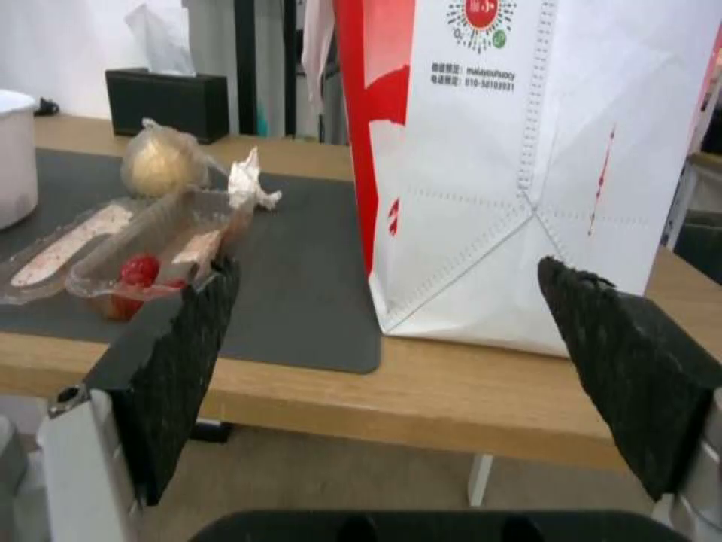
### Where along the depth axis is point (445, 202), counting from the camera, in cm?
~28.0cm

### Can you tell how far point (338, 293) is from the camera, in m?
~0.358m

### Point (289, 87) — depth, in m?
~1.480m

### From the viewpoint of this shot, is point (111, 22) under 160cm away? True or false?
true

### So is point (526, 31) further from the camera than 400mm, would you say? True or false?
false

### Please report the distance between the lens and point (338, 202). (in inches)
~21.5in

